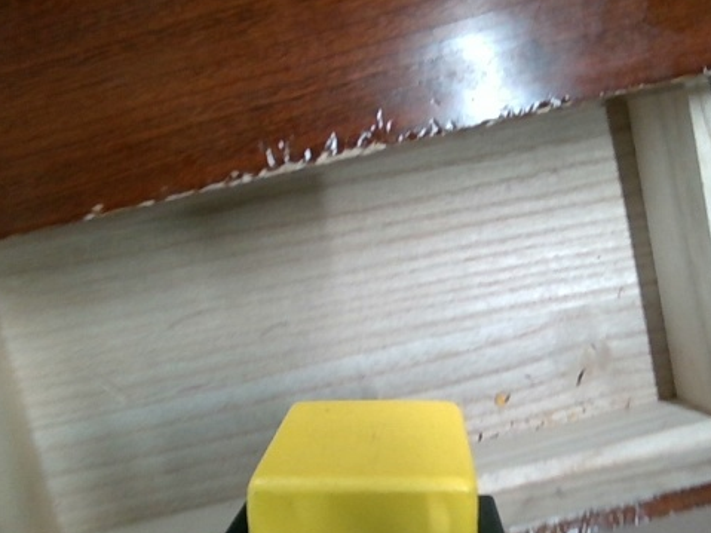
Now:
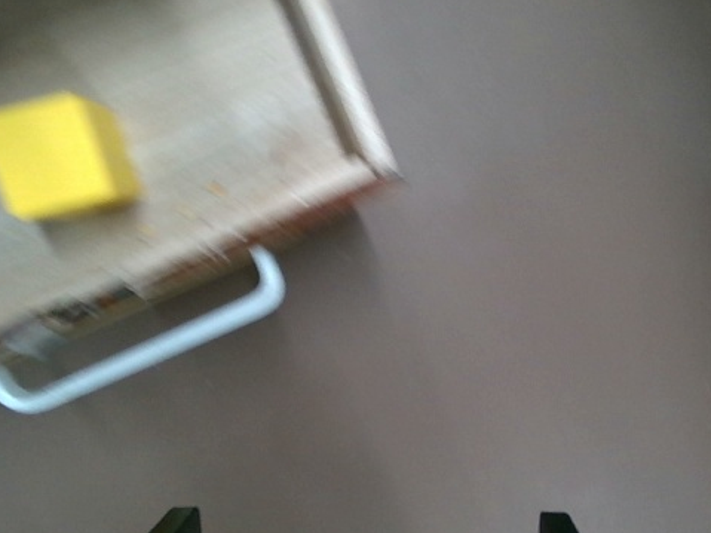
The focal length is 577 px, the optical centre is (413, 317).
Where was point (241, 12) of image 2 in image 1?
[581, 201]
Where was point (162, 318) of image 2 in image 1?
hidden
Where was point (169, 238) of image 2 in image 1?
hidden
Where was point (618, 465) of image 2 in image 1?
out of view
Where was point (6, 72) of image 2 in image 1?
[302, 225]
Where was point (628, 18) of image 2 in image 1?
out of view
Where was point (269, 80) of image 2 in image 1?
[593, 282]
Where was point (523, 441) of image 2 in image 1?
out of view
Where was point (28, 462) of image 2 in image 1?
out of view
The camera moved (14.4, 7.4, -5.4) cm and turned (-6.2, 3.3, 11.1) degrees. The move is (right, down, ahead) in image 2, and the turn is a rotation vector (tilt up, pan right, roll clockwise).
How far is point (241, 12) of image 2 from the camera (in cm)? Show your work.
Match in image 1: (581, 201)
Lens distortion: small
With the camera's turn undone = (581, 201) rotated by (6.2, -3.3, -11.1) degrees = (518, 109)
Parallax in x = 518 − 241 = 277 px
Pixels from centre = 518 − 413 = 105 px
Depth = (focal length × move right − pixels from centre × move ahead) / parallax = (577 × 14.4 − 105 × (-5.4)) / 277 = (8308.8 − (-567)) / 277 = 8875.8 / 277 = 32.0 cm
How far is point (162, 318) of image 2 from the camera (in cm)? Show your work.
Match in image 1: hidden, so can't triangulate
Depth by eye ≈ 45.5 cm
